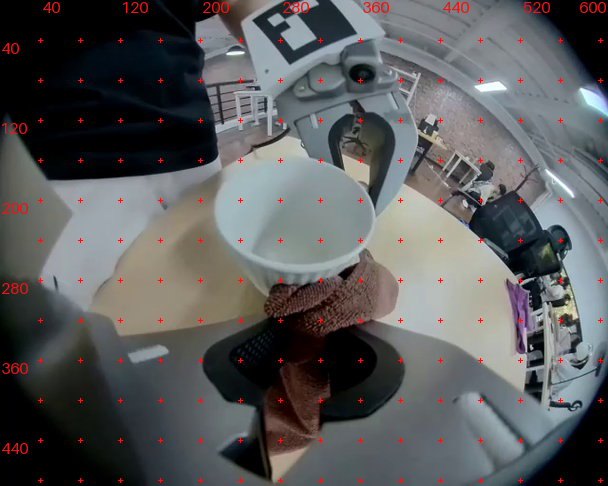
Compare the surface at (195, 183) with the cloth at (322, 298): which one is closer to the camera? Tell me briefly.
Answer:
That's the cloth at (322, 298).
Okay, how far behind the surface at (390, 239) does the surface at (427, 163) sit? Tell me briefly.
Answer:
The surface at (427, 163) is farther by 2611 millimetres.
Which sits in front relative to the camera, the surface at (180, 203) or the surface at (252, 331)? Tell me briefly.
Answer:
The surface at (252, 331) sits closer.
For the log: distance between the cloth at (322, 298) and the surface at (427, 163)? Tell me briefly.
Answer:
4667 millimetres
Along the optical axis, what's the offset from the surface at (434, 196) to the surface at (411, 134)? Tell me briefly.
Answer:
Approximately -1847 millimetres.
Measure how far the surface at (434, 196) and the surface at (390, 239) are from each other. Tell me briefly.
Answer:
I'd say 2788 millimetres.
